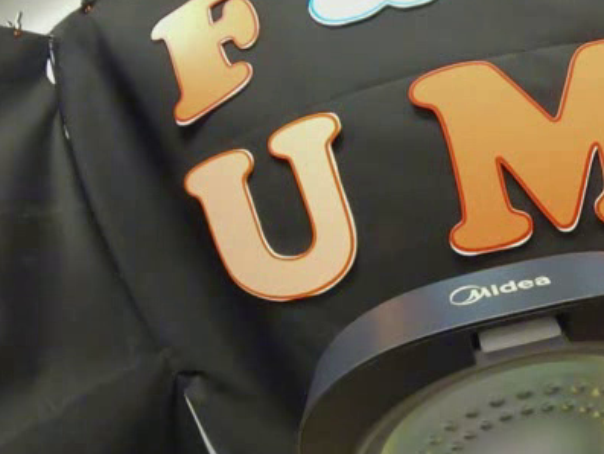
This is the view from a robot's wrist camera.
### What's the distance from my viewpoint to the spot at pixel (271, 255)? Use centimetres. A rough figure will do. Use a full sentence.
From where the picture was taken, the spot at pixel (271, 255) is about 86 centimetres away.

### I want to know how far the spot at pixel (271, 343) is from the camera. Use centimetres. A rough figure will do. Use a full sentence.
The distance between the lens and the spot at pixel (271, 343) is 91 centimetres.

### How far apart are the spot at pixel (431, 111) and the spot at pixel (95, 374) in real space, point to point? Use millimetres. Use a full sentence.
The distance separating the spot at pixel (431, 111) and the spot at pixel (95, 374) is roughly 769 millimetres.

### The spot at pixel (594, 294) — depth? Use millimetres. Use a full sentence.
From the viewpoint of this photo, the spot at pixel (594, 294) is 149 millimetres away.

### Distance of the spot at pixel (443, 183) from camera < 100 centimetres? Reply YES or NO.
YES

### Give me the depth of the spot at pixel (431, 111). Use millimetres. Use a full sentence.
The camera sees the spot at pixel (431, 111) at a depth of 695 millimetres.

